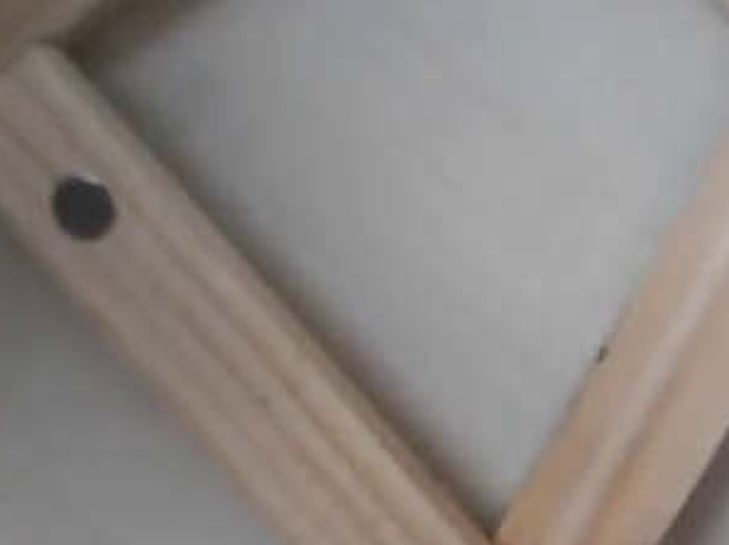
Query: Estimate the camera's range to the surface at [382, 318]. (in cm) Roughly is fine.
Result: About 16 cm
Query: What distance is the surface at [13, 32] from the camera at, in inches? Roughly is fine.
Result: About 6 in
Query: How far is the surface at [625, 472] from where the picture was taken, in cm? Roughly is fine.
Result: About 15 cm
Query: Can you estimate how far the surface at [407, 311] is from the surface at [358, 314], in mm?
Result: About 6 mm
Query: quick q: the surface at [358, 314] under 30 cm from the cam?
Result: Yes
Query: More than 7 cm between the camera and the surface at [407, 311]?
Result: Yes
